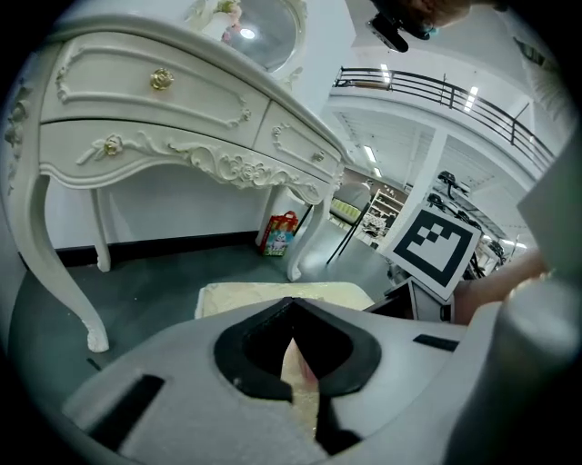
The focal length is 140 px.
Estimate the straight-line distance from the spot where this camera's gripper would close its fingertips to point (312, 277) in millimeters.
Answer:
884

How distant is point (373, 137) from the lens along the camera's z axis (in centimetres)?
312.0

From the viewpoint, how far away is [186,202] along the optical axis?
570mm

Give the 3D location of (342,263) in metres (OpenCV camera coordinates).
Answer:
(0.531, 0.343, 1.299)

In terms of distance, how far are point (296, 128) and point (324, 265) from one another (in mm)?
1043

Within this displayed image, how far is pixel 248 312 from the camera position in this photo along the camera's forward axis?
79 millimetres

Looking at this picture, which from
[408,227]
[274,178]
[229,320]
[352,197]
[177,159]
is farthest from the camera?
[352,197]

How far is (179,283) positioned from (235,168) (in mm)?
614

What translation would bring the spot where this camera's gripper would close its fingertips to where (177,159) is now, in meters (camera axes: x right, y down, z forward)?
(-0.191, -0.169, 0.062)

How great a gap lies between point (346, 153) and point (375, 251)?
2268 mm

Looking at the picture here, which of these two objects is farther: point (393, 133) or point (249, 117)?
point (393, 133)

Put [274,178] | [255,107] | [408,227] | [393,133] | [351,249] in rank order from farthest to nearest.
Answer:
[393,133]
[351,249]
[274,178]
[255,107]
[408,227]

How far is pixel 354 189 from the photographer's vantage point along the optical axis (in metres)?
1.391

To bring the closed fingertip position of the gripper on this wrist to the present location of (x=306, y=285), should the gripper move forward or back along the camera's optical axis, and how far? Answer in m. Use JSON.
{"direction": "forward", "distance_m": 0.130}

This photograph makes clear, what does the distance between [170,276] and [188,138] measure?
2.163 feet

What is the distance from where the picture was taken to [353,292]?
267mm

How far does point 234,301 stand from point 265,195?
802 millimetres

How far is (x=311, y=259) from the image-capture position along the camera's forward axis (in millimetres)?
1149

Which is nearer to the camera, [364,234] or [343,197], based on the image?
[343,197]

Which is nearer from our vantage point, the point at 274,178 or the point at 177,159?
the point at 177,159

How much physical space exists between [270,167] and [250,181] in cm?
6.2

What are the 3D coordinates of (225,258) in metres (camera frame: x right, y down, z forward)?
(-0.392, 0.177, 0.790)

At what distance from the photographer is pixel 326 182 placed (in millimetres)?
497

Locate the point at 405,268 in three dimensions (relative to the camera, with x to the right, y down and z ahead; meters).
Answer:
(0.090, 0.030, 0.086)

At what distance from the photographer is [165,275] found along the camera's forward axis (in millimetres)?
508

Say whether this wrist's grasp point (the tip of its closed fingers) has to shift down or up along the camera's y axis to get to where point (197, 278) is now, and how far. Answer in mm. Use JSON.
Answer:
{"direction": "down", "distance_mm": 192}

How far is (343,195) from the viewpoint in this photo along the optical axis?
4.703ft
